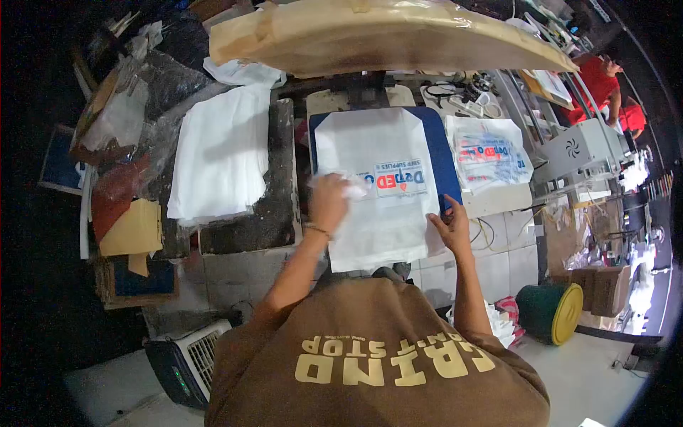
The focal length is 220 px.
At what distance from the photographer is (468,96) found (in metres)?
0.679

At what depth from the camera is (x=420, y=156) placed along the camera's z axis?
1.773 ft

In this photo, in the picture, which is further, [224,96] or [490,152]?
[490,152]

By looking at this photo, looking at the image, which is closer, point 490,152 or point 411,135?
point 411,135

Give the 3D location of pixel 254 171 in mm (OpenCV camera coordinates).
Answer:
(-272, -117, 548)

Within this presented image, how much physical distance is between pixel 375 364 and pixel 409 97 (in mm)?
804

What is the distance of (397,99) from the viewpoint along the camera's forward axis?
0.707 metres

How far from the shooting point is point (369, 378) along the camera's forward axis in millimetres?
188

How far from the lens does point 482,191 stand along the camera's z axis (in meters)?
0.665

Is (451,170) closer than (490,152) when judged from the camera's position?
Yes

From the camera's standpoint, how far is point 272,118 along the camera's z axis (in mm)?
704

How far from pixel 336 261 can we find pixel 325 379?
0.329 meters

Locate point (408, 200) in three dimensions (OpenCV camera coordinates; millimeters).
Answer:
(137, -34, 535)

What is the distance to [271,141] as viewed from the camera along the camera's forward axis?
69.1 cm

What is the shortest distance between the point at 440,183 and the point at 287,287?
1.477 ft

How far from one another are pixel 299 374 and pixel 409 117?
0.607m

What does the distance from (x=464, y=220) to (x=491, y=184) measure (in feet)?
1.046

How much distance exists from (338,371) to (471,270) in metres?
0.364

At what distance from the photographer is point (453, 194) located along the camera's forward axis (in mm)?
542

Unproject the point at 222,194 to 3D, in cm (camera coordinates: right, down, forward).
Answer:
(-36.6, -5.5, 53.2)

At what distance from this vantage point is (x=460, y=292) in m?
0.420
